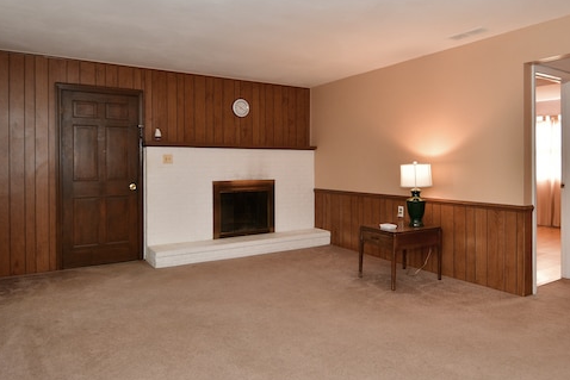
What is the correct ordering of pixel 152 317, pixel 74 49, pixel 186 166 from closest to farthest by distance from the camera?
pixel 152 317
pixel 74 49
pixel 186 166

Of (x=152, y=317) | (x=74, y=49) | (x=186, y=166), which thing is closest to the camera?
(x=152, y=317)

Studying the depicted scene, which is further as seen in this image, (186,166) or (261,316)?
(186,166)

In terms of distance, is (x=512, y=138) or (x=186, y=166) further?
(x=186, y=166)

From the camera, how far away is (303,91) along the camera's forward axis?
6.27 meters

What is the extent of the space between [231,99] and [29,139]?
8.11 ft

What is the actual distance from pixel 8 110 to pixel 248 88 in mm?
2870

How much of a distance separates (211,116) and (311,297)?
2.97 m

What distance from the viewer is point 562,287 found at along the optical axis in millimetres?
3915

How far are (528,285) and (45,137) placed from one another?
5.08m

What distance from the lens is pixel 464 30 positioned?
352 centimetres

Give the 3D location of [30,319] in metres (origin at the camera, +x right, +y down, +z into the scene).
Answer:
(-1.93, 0.98, 3.16)

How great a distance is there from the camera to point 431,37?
147 inches

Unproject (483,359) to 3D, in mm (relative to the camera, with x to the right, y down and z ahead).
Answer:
(1193, 1014, 2474)

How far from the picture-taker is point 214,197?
213 inches

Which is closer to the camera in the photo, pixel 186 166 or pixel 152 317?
pixel 152 317

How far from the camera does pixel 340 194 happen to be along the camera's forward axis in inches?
226

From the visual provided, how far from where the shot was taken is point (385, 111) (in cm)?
493

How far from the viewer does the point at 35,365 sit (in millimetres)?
2467

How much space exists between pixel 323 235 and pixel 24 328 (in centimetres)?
377

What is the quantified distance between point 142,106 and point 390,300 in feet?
12.0

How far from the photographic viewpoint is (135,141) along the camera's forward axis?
499 centimetres

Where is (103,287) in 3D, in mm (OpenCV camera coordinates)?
(-1738, 931, 3967)
